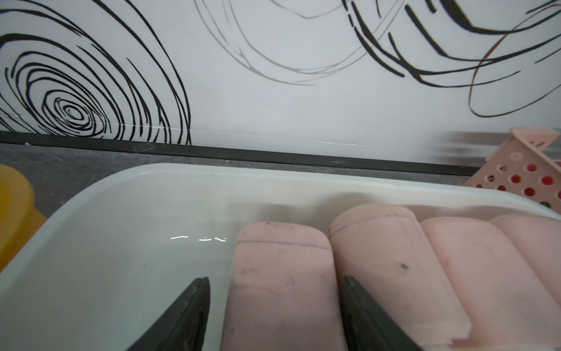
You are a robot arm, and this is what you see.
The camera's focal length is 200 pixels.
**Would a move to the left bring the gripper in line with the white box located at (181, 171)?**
yes

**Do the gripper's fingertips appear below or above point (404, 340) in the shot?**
above

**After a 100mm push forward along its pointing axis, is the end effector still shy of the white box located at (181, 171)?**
no

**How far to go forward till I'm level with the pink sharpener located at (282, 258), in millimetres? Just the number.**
7

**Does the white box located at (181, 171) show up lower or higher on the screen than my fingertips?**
higher

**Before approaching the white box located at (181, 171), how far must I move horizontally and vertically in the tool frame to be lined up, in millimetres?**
66 left, then 28 up

